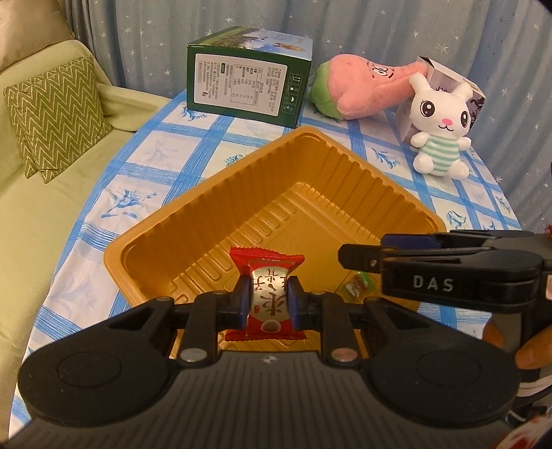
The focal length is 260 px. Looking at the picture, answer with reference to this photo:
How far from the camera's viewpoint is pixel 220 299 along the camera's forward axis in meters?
0.10

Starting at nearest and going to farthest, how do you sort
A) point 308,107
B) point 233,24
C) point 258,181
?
point 258,181, point 308,107, point 233,24

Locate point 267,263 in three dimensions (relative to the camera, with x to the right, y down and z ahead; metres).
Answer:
(-0.001, 0.027, 0.156)

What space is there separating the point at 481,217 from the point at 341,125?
1.091 ft

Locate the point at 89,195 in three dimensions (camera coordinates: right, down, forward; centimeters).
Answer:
(-23.2, -3.0, 27.3)

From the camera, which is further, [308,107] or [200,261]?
[308,107]

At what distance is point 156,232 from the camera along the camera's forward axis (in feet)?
0.64

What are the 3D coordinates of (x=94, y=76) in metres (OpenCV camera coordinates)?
(-0.710, -0.573, 0.743)

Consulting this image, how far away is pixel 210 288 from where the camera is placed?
23.3 centimetres

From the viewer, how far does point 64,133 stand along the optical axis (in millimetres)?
689

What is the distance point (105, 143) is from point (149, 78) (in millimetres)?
339

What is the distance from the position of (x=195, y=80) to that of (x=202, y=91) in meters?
0.02

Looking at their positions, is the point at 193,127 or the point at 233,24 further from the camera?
the point at 233,24

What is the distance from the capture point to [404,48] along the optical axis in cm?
50.0

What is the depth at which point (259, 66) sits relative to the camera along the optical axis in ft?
1.15

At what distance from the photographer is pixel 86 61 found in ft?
2.22

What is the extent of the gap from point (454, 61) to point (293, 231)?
2.040ft

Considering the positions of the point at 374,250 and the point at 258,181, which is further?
the point at 258,181

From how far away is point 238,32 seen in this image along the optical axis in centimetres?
43.7

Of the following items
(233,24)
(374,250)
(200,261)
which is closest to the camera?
(374,250)

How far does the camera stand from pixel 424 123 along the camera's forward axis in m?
0.37

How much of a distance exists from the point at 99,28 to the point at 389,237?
1.32 metres

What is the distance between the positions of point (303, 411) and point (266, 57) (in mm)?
414
